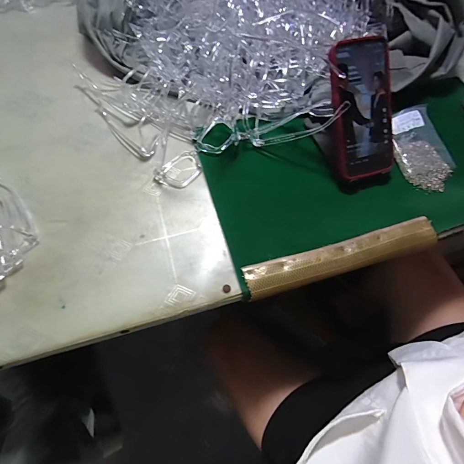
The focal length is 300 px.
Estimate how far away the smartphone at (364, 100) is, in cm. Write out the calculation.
Opposite edges: (358, 38), (361, 180)
Physical span across the view ≈ 18.2 cm
Span in the image = sqrt((361 - 358)^2 + (180 - 38)^2) = 142 px
Depth = focal length * physical span / span in the image = 300 * 18.2 / 142 = 38.5 cm
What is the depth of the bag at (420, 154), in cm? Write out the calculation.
Opposite edges: (401, 111), (441, 192)
Physical span across the view ≈ 13.4 cm
Span in the image = sqrt((441 - 401)^2 + (192 - 111)^2) = 90 px
Depth = focal length * physical span / span in the image = 300 * 13.4 / 90 = 44.7 cm
